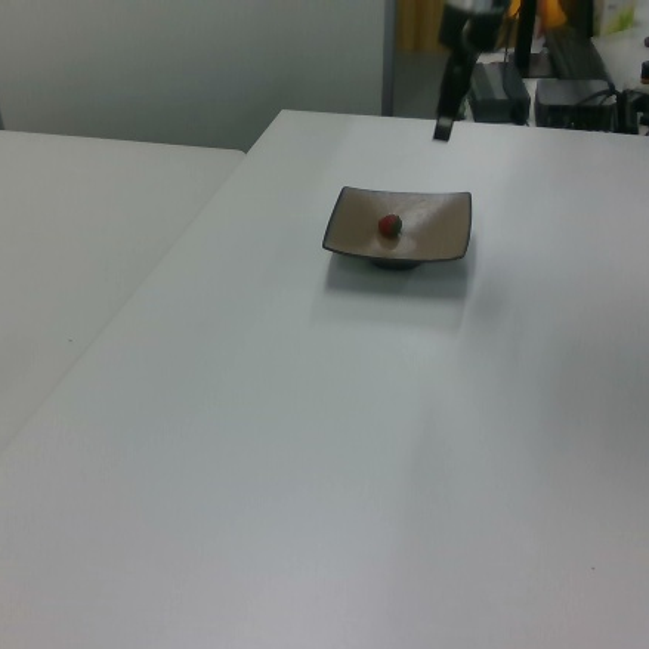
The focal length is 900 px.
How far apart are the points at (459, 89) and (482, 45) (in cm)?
6.2
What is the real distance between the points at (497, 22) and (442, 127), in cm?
14.1
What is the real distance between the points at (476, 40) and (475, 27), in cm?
1.7
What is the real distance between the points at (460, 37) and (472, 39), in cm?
1.5
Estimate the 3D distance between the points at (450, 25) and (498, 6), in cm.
6.2
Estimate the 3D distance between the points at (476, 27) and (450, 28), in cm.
3.3
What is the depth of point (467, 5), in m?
1.092
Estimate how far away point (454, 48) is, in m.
1.134
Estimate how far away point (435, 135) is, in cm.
119.6
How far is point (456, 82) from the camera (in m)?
1.126
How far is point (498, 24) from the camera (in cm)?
112.1
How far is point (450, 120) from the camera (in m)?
1.170
